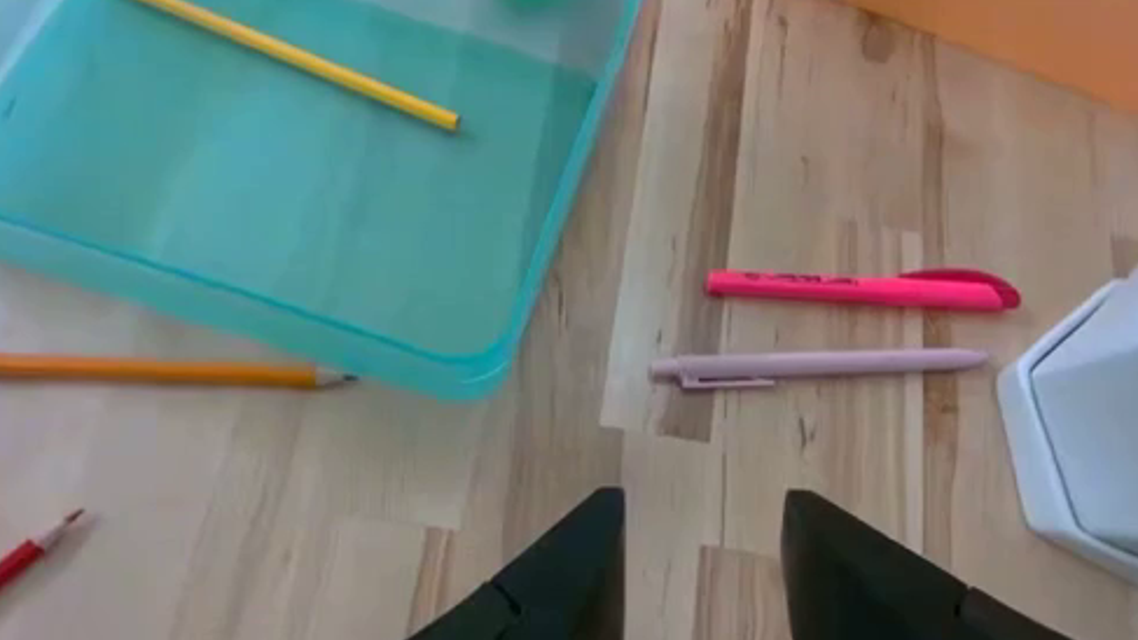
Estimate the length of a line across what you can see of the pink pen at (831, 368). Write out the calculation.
Physical span ≈ 14.1 cm
Edges: (653, 374), (982, 363)
Apparent span = sqrt((982 - 653)^2 + (374 - 363)^2) = 329 px
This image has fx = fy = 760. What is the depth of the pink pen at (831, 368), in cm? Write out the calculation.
Distance from the camera = focal length * physical span / apparent span = 760 * 14.1 / 329 = 32.6 cm
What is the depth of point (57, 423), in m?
0.268
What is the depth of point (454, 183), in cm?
31.9
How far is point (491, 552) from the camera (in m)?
0.275
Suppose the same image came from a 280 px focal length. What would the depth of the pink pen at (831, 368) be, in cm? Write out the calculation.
Distance from the camera = focal length * physical span / apparent span = 280 * 14.1 / 329 = 12.0 cm
